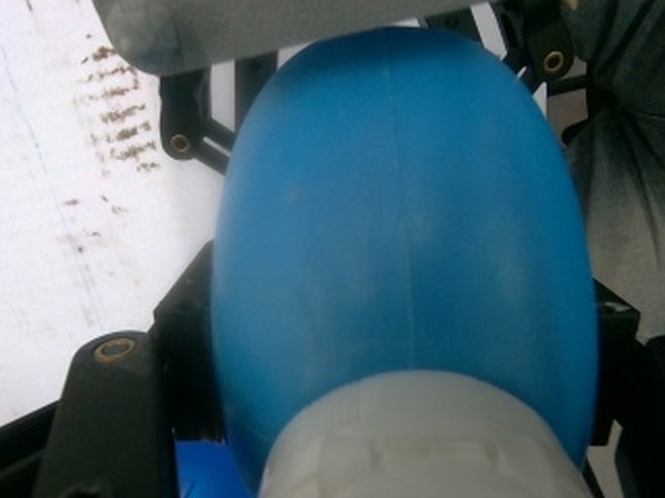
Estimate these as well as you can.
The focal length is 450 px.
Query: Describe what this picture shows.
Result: A close-up view of a smooth blue plastic bottle between the black jaws of a gripper.
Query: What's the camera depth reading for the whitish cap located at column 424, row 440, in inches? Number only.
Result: 1.9
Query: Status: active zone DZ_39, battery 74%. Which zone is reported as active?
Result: DZ_39
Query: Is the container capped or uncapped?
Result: Capped
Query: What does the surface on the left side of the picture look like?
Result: It is a white surface with rows of small brown marks on it.
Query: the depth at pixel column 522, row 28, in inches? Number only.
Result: 4.2
